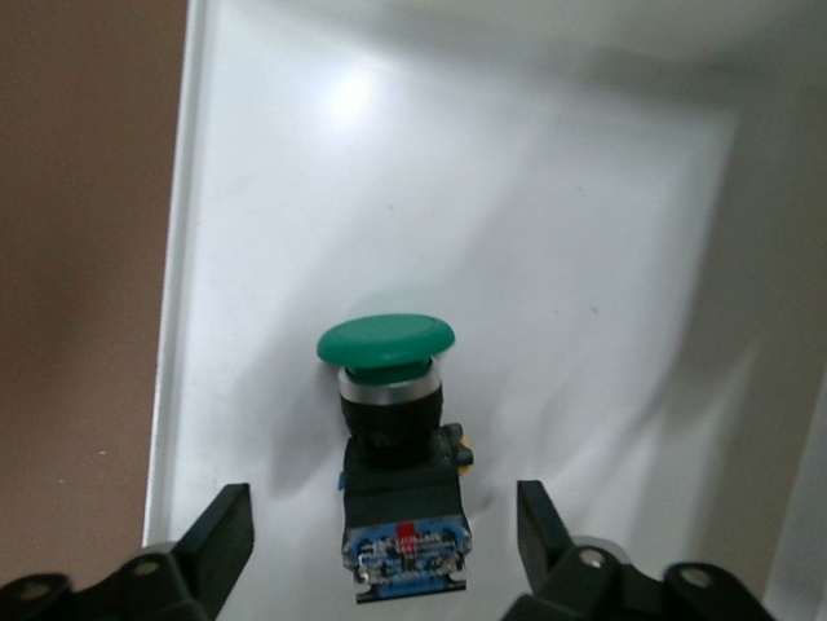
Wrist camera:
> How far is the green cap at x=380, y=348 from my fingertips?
It's 52mm.
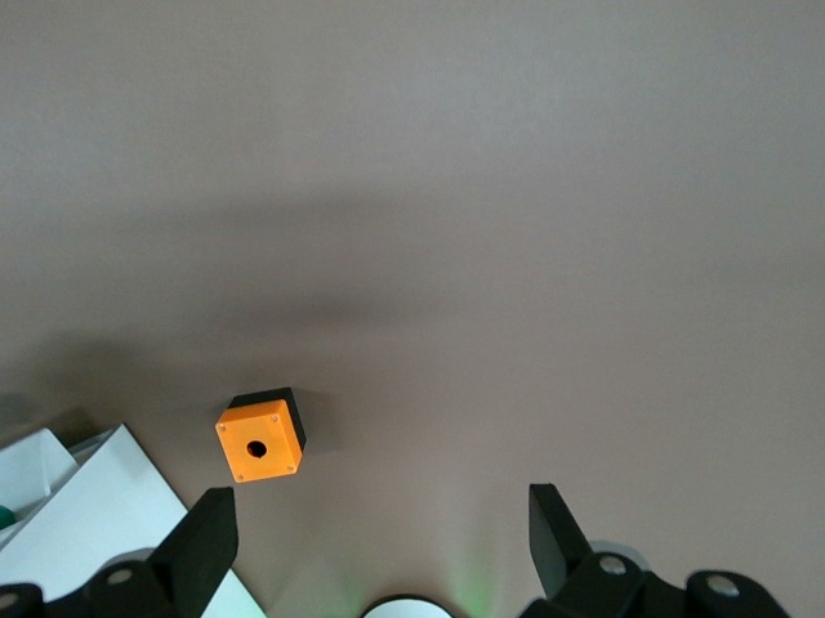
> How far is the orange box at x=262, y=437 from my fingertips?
It's 412mm.
